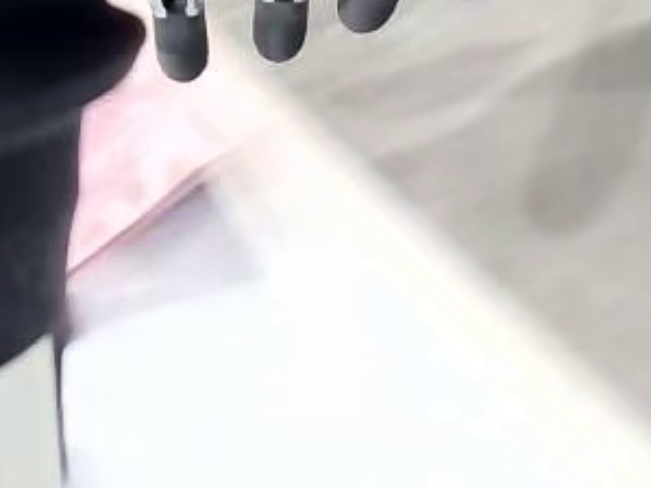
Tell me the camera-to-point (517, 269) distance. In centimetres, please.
12.2 cm

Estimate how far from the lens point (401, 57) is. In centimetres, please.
19.4 cm

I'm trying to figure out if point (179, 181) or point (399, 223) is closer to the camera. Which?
point (399, 223)

